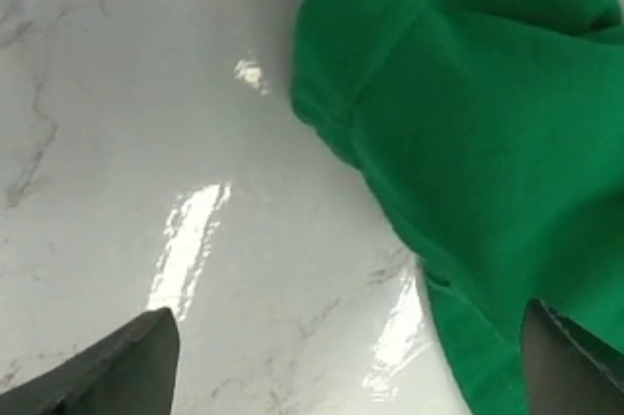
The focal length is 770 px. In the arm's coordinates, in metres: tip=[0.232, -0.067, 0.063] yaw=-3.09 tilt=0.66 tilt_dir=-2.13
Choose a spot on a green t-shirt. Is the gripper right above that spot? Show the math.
Green t-shirt: pixel (597, 174)
Where the gripper would land: (260, 237)
Gap right in the image ≈ 0.077 m
Gap up in the image ≈ 0.017 m
Image right, in the arm's axes = (cos(yaw), sin(yaw)) = (cos(-3.09), sin(-3.09)) = (-0.999, -0.052)
Image up, in the arm's axes = (-sin(yaw), cos(yaw)) = (0.052, -0.999)
Move = gap right · image right + gap up · image up = 0.077 · (-0.999, -0.052) + 0.017 · (0.052, -0.999) = (-0.076, -0.021) m
Target = tip + move = (0.232, -0.067) + (-0.076, -0.021) = (0.156, -0.088) m
Length of the move = √((-0.076)² + (-0.021)²) = 0.079 m
Lined up (within 0.02 m)? 0.079 ≥ 0.02, so no
